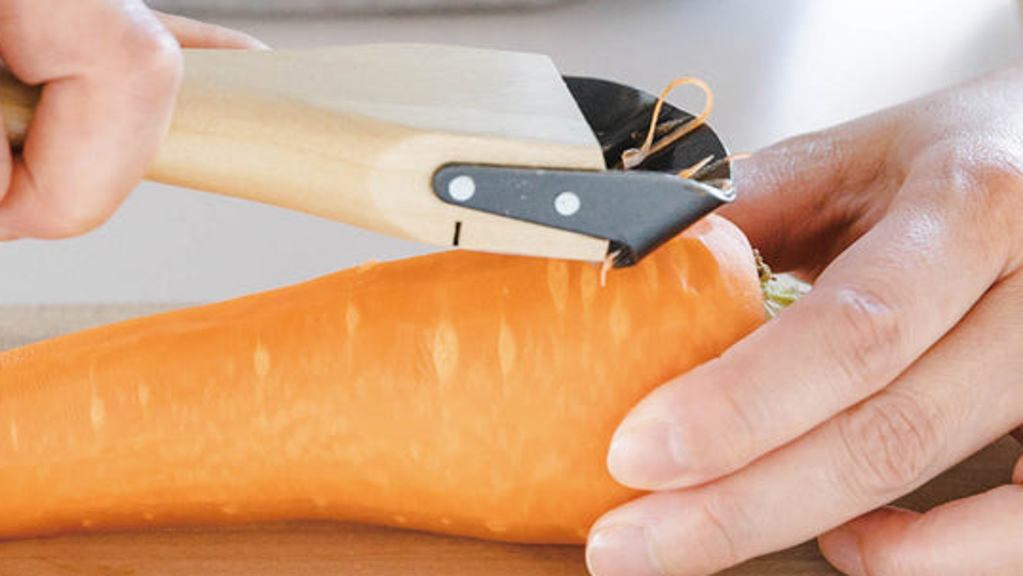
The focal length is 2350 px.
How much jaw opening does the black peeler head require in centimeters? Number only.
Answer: 2.9
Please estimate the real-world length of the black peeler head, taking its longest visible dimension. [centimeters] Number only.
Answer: 4.5
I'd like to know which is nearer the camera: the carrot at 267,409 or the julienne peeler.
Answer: julienne peeler
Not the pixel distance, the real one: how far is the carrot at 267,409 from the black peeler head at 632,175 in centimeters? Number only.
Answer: 8.8
